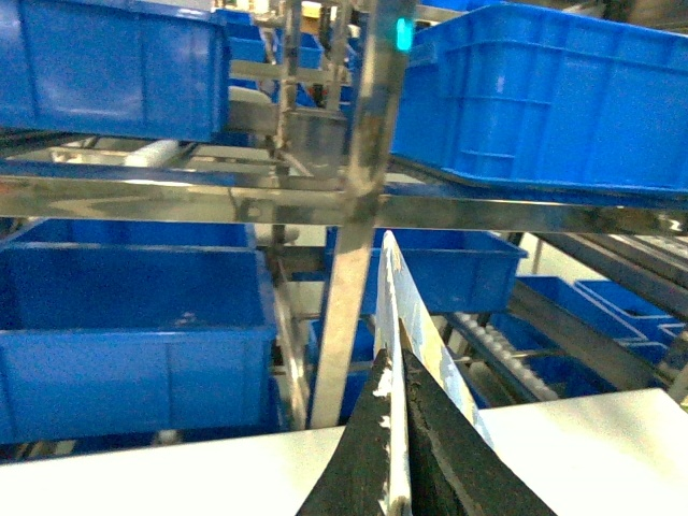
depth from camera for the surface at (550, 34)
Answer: Its depth is about 40.1 cm.
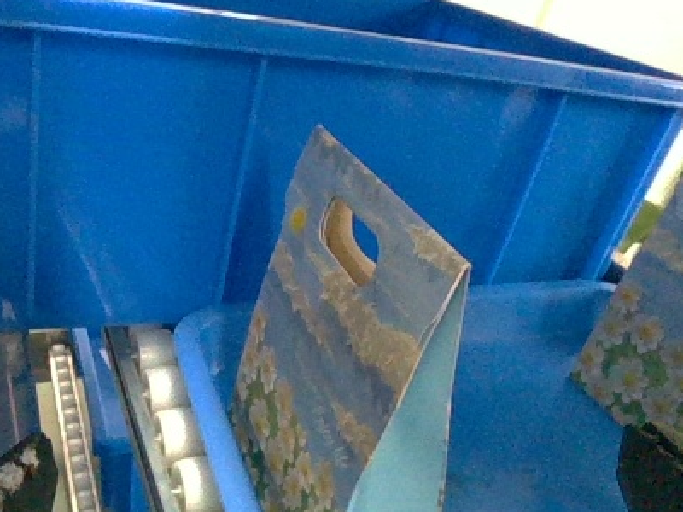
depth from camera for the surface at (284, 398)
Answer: Its depth is about 28.2 cm.
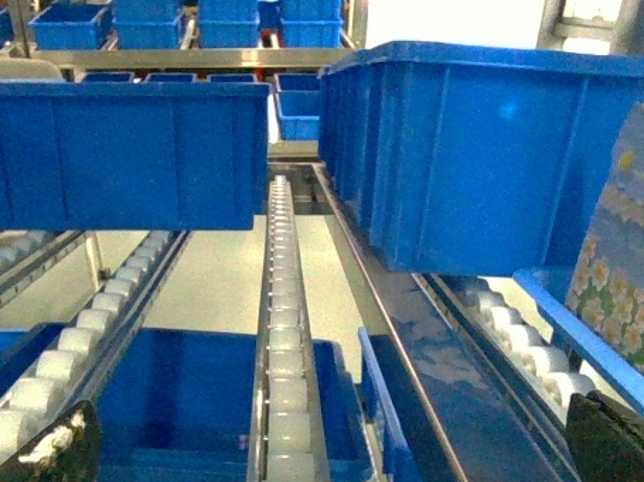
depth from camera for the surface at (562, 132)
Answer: Its depth is about 43.0 cm.
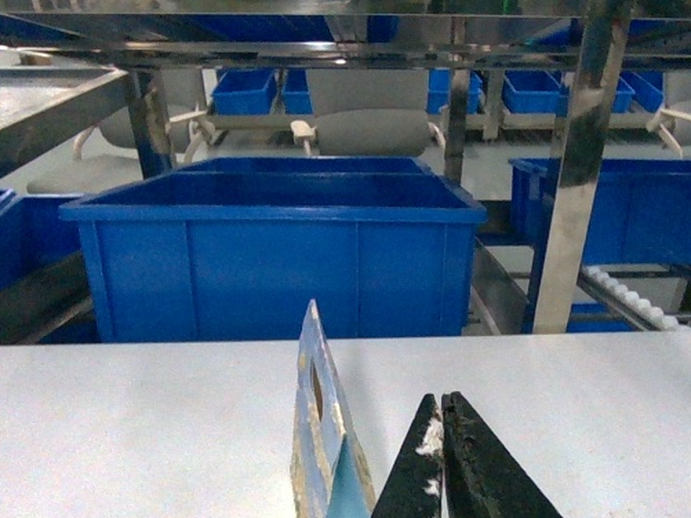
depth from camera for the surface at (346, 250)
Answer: Its depth is about 62.5 cm.
